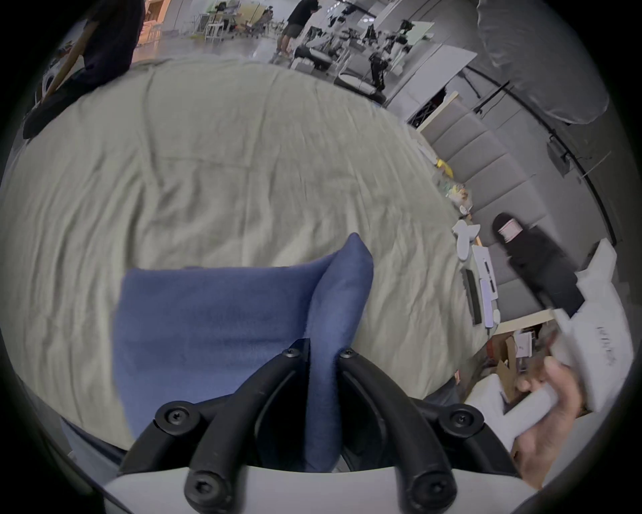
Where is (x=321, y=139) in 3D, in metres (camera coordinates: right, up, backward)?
(0.001, 0.257, -0.362)

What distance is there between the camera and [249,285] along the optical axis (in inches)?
6.82

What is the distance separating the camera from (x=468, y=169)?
64.7cm

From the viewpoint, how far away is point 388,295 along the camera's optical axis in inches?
10.70

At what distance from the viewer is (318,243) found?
0.816ft

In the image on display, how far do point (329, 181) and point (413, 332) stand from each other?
287 mm

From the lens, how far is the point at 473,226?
21.81 inches

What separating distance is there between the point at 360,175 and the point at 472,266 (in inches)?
18.41

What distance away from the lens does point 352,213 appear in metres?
0.304

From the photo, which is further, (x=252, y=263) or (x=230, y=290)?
(x=252, y=263)

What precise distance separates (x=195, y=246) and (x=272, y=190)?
128 mm

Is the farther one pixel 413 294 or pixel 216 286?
pixel 413 294

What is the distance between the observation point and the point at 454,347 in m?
0.306

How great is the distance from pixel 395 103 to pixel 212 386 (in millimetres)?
3671

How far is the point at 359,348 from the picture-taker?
0.715ft

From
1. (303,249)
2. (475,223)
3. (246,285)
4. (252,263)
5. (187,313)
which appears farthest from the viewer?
(475,223)

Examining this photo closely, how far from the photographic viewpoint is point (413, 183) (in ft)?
1.579

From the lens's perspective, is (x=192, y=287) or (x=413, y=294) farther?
(x=413, y=294)

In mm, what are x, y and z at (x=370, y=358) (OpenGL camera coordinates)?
(64, -130, -218)

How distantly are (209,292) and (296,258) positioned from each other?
10.7cm

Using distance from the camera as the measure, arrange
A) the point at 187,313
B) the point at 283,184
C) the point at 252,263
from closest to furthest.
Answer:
the point at 187,313 → the point at 252,263 → the point at 283,184

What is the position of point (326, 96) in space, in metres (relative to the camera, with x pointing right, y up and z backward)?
(0.020, 0.566, -0.514)

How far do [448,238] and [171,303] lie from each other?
0.601 meters
